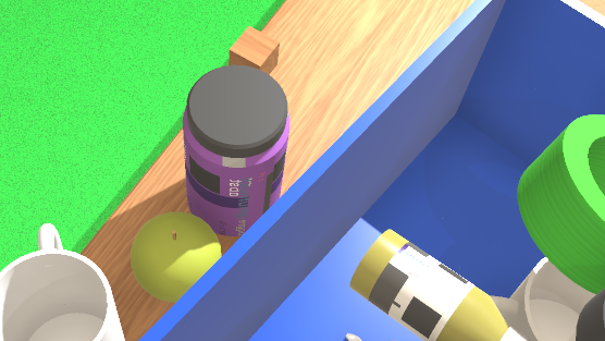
the cube @ [255, 51] z-depth (centimeters) = 69.4
distance camera to the spot at [387, 332] (centimeters) = 61.2
the mug @ [53, 324] vs the spot at [347, 67] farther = spot at [347, 67]
farther object (the spot at [516, 338] | the spot at [343, 319]) = spot at [343, 319]
closer to viewer the spot at [520, 118] vs the spot at [600, 126] = spot at [600, 126]
the spot at [600, 126] distance from the mug @ [53, 324] (centimeters) = 39.1
distance from camera to the spot at [489, 202] (centimeters) = 67.4
